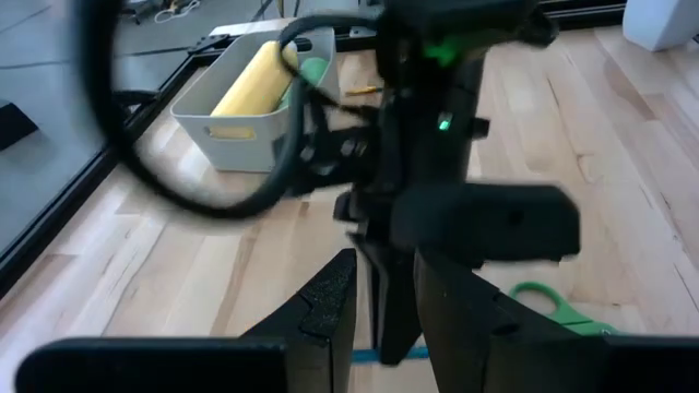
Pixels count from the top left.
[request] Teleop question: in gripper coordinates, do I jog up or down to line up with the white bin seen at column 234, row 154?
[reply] Go down.
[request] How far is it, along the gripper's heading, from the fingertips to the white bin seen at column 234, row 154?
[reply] 0.277 m more.
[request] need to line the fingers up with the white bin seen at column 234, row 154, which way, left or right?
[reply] I'd say left.
